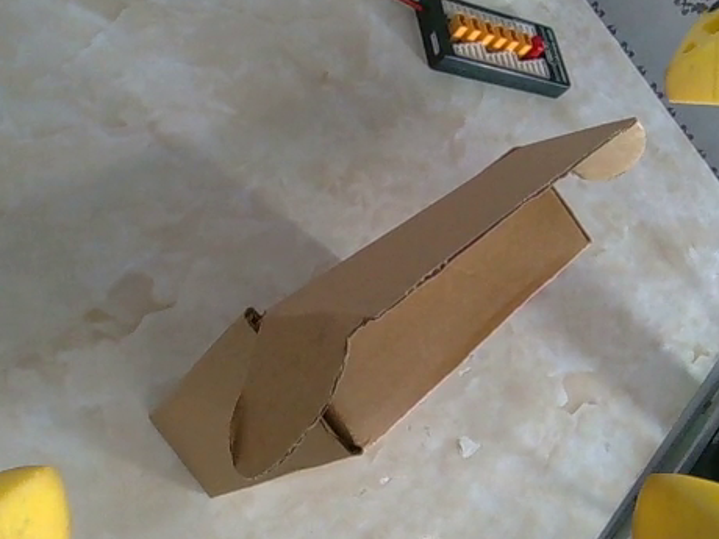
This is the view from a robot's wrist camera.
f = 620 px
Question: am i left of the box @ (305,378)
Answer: no

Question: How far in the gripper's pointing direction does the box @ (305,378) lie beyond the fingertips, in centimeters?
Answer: 5 cm

